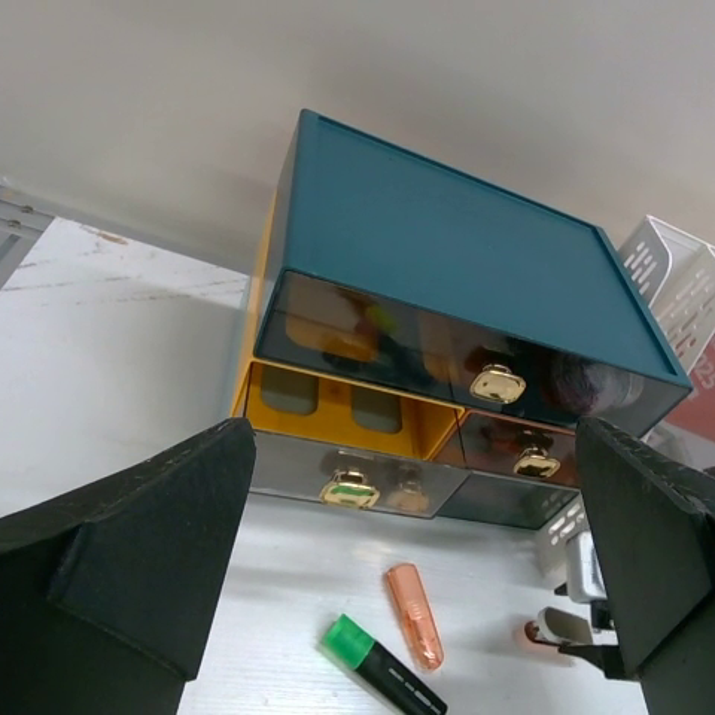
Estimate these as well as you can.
- Question for the scene: gripper goes 0.62 inches ahead in its facing direction — is the green cap still beyond it? (Y/N)
= Y.
- L/R offset to the green cap from the tips? Use inches. Positive means left.
= 2.2
- how far from the small copper-orange tube are the gripper tips right now
Use inches.
= 14.4
- Hey, is the drawer box located at (417, 279) within 4.9 inches of your fingertips right now? (Y/N)
= N.
